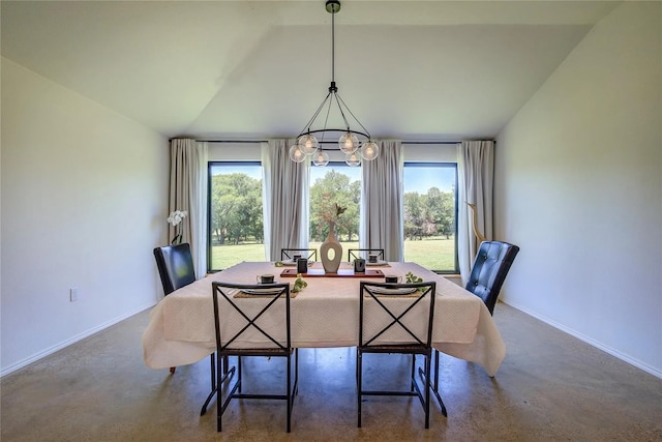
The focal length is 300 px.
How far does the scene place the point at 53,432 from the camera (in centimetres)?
177

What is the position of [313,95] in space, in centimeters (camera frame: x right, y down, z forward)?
(-21, -157, 379)

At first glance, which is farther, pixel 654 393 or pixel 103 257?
pixel 103 257

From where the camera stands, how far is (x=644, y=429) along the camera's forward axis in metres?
1.80

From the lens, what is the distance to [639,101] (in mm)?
2590

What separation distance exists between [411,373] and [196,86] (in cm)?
367

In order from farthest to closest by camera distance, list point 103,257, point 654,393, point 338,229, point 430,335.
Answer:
1. point 338,229
2. point 103,257
3. point 654,393
4. point 430,335

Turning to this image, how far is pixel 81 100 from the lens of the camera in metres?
3.05

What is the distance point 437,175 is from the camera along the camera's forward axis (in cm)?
484

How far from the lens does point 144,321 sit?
3572mm

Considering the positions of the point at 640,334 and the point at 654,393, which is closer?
the point at 654,393

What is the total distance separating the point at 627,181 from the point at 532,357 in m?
1.78

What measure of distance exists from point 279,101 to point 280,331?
119 inches

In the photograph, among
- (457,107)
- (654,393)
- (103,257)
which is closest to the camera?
(654,393)

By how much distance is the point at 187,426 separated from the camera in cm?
183

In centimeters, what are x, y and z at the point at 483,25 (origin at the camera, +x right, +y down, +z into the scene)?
(147, -188, 292)

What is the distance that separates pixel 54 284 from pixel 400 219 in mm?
4043

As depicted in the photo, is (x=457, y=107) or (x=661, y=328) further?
(x=457, y=107)

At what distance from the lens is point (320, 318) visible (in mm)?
1864

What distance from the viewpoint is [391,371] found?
2.51 m

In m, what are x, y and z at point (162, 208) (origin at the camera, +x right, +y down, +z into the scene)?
(-2.45, -0.18, 4.43)

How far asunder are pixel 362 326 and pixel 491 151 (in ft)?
13.0

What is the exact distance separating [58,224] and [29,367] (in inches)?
48.3
